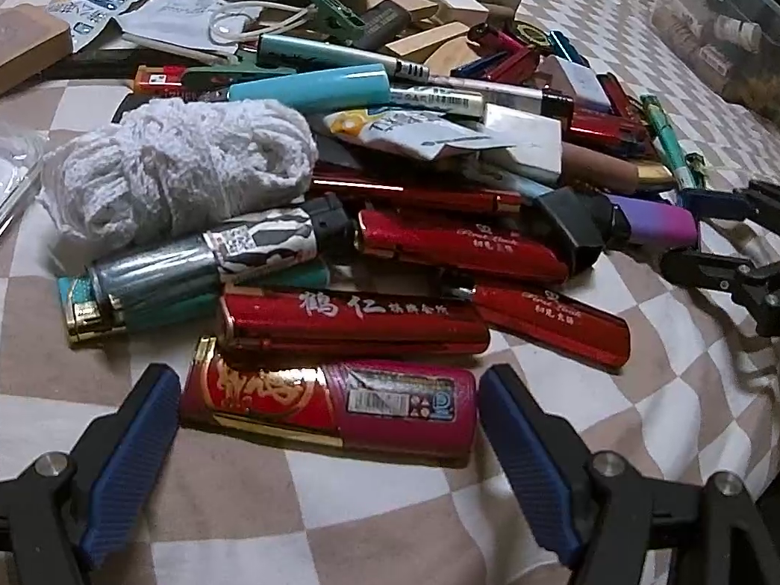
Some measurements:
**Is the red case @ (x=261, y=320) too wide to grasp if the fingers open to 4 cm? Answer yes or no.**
no

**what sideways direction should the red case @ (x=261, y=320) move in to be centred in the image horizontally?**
right

